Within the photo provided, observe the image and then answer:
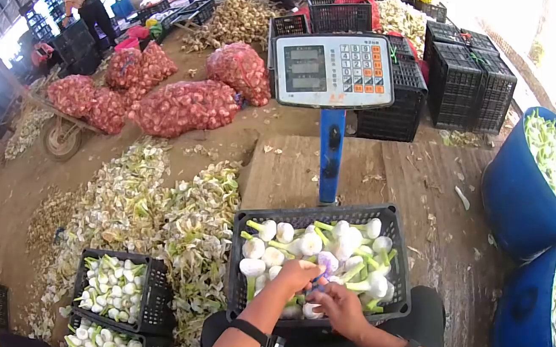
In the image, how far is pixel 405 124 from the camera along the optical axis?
3.695ft

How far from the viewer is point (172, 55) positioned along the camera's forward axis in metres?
2.336

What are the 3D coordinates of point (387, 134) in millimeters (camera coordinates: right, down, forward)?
(547, -194, 1211)

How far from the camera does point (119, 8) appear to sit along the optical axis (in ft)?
11.812

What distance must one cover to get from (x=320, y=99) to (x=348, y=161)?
71.0 cm

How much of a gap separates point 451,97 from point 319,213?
1.224 metres

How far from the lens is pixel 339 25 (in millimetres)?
1731

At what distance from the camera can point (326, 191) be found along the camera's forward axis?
84.7cm

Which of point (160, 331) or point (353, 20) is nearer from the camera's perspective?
point (160, 331)

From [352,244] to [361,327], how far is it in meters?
0.264

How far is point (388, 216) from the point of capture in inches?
26.76

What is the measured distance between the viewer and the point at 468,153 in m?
1.175

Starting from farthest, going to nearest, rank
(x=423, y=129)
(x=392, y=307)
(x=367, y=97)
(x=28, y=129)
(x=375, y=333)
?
(x=28, y=129) → (x=423, y=129) → (x=392, y=307) → (x=367, y=97) → (x=375, y=333)

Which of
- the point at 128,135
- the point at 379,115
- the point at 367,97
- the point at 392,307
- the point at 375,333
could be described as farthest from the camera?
the point at 128,135

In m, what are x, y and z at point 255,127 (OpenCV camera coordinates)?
(-0.124, -0.266, 1.489)

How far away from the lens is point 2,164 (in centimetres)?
189.7

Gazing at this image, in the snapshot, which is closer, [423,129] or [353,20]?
[423,129]

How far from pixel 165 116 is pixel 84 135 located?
105.4 cm

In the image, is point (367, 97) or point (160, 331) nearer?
point (367, 97)

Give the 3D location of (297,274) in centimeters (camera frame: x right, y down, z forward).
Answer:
(4.2, 20.2, 49.8)

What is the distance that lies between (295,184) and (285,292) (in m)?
0.684

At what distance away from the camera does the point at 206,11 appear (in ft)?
8.774

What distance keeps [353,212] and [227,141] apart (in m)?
0.947
